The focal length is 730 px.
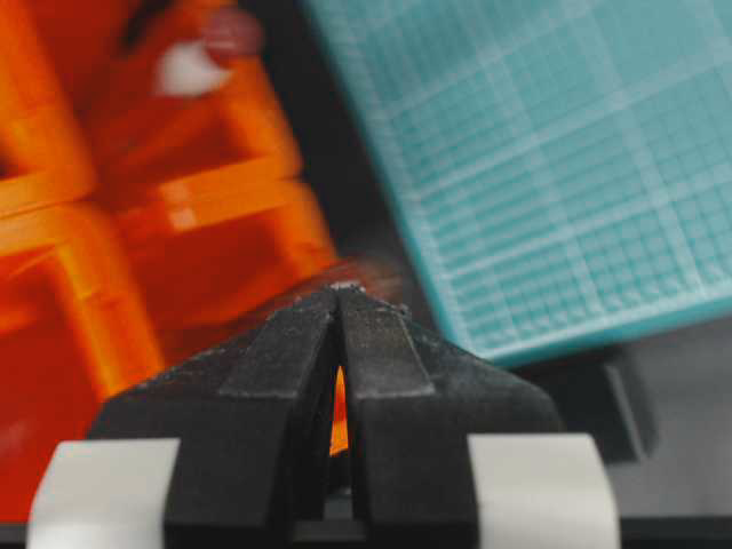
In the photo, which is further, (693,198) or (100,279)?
(693,198)

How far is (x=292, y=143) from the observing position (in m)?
0.479

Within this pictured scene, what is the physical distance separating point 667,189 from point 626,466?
146mm

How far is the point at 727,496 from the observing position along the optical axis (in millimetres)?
357

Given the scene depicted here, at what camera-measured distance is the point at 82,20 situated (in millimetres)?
313

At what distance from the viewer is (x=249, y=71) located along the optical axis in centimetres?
29.9

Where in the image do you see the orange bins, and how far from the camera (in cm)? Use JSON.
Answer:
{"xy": [219, 240], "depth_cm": 30.7}

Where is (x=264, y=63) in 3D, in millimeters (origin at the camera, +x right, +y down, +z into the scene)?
(-58, -137, 481)

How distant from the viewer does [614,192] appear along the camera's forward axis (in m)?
0.368

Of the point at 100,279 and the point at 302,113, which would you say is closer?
the point at 100,279

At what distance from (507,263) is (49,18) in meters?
0.258

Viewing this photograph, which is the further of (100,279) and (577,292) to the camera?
(577,292)

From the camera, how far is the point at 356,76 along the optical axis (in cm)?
44.3

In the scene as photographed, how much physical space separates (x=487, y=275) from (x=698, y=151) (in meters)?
0.126

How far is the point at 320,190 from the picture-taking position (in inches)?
18.56

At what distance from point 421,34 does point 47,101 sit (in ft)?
0.823

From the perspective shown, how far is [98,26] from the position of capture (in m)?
0.321

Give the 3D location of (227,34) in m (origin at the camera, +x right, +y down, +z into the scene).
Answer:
(-0.045, -0.085, 0.262)
